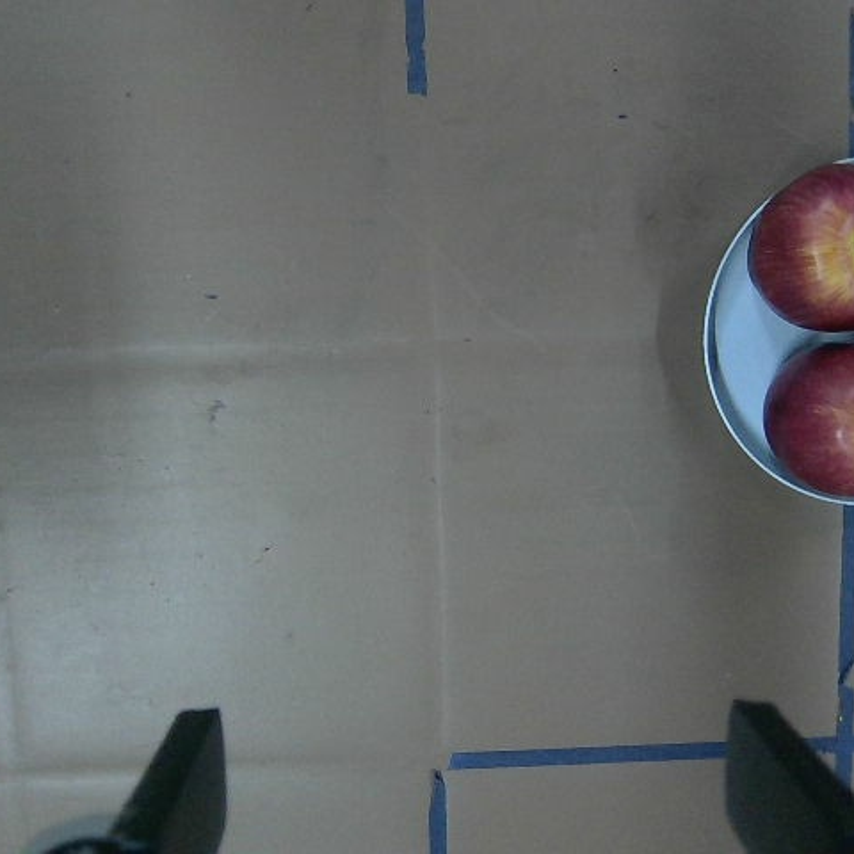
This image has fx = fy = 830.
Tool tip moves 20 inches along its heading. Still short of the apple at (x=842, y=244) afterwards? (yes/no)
no
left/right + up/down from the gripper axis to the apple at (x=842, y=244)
right 179 millimetres, up 118 millimetres
